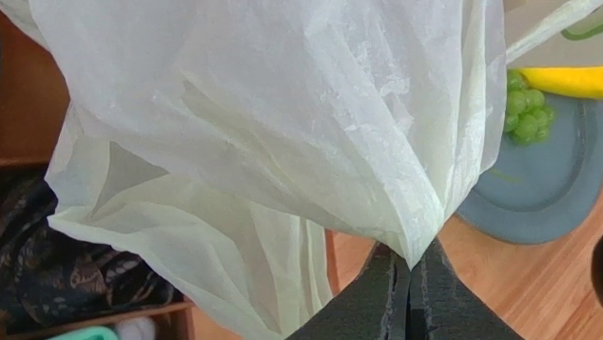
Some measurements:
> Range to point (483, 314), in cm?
It's about 9.1 cm away.
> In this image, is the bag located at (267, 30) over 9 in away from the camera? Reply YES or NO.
NO
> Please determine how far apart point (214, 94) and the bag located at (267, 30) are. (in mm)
The distance is about 16 mm.
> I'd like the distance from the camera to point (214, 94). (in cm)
The camera is 12.0 cm from point (214, 94).
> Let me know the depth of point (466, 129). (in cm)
I'd say 12.3 cm.
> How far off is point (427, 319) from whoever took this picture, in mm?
The camera is 90 mm from point (427, 319).
